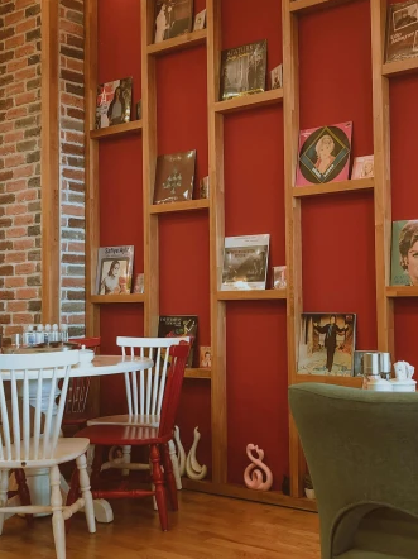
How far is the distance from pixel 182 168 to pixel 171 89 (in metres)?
0.55

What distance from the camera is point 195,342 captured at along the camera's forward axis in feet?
15.3

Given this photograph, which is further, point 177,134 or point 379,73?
point 177,134

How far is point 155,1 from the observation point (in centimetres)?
497

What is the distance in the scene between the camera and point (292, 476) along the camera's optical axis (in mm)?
4056

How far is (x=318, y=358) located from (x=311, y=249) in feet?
1.98

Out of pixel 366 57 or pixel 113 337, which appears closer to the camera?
pixel 366 57

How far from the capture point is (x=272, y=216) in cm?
434

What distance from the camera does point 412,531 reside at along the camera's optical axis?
67.2 inches

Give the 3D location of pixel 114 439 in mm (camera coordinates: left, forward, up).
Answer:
(444, 3613, -752)

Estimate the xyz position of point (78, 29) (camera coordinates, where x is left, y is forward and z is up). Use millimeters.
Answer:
(895, 5308, 1723)

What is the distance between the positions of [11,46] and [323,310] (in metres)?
2.98

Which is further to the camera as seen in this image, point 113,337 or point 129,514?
point 113,337

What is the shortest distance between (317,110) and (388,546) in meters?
2.93

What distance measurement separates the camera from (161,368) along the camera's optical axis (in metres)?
4.63

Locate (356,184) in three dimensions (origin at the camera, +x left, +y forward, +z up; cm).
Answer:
(-76, 387, 49)

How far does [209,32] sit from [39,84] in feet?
4.32

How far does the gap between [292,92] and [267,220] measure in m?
0.73

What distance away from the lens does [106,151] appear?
529cm

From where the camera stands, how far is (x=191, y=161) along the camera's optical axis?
4.73 metres

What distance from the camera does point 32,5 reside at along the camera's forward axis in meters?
5.26
